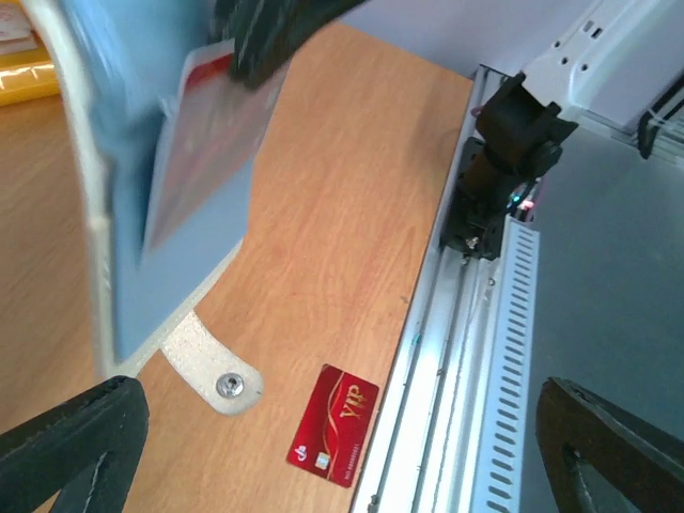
Input: Which way, right or left, should you tell someone standing behind the camera and facing the same way to turn so the thin card @ (217, 118) is straight ahead?
Output: left
Input: Trimming the image from the bottom edge upward, which of the thin card @ (217, 118) or the red card @ (326, 448) stays visible longer?
Output: the thin card
Input: If the thin card @ (217, 118) were perfectly sharp in this shot, would any blur on the red card @ (326, 448) come from it being behind the focus or in front of the focus?
Output: behind the focus
Input: To nest the thin card @ (217, 118) onto the red card @ (326, 448), which horizontal direction must the thin card @ (217, 118) move as the camera sees it: right or left?
Output: right
